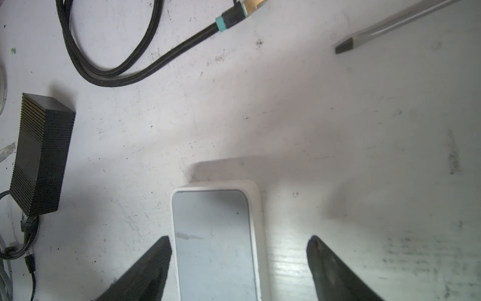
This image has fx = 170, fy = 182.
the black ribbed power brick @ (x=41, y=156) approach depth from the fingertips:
12 cm
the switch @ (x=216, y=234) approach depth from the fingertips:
2 cm
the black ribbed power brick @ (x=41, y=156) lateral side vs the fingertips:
Left
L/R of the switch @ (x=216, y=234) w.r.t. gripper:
Left
